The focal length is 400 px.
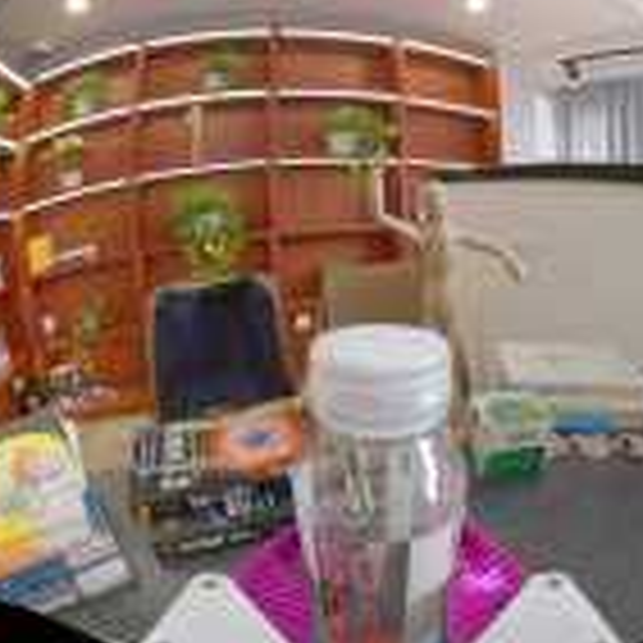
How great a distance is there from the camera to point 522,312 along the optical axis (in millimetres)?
1000

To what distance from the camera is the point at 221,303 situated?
978 mm

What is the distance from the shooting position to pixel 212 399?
925 mm

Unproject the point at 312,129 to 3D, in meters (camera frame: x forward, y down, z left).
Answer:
(2.264, -1.184, 0.089)

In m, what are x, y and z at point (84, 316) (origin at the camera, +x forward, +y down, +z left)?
(2.106, -0.062, 1.452)

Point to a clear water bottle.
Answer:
(380, 513)

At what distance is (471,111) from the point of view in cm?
229.8

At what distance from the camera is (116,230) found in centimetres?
214.0

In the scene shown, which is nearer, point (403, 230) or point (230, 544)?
point (230, 544)

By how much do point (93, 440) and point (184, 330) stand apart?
1545mm

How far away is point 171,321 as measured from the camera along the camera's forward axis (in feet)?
3.10

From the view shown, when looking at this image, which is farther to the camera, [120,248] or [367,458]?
[120,248]

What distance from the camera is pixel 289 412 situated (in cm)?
49.7

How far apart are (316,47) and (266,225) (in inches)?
49.16

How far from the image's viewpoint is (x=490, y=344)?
3.818ft

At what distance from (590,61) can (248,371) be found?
3630mm

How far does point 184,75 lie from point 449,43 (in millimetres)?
1861

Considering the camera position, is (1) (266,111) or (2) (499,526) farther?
(1) (266,111)
